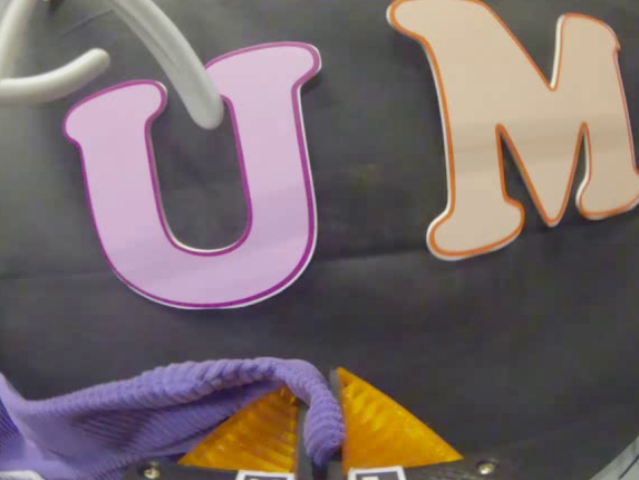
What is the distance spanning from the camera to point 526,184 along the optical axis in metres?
0.318

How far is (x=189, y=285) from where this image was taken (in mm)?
340

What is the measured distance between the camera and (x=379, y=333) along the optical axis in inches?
13.46

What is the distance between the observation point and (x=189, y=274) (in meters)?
0.339

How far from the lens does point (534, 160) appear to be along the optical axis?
1.016 feet

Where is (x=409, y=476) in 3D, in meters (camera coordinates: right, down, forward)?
(0.021, 0.063, 0.065)

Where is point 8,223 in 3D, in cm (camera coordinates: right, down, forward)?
(-41.0, -1.8, 33.7)

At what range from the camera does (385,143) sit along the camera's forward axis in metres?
0.312

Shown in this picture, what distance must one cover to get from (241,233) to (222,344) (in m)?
0.132

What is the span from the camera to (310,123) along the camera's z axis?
1.021ft

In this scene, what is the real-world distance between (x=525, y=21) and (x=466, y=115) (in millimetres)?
184

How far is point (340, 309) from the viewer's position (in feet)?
1.112

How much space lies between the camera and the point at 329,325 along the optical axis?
0.341 metres

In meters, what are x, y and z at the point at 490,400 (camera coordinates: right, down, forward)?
(0.203, 0.218, 0.352)

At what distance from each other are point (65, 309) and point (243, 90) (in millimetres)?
352

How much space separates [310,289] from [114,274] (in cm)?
21.5

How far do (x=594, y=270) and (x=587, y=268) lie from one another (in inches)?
0.62

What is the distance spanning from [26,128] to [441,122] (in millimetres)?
485

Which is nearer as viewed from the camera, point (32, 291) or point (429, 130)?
point (429, 130)

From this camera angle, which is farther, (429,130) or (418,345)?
(418,345)
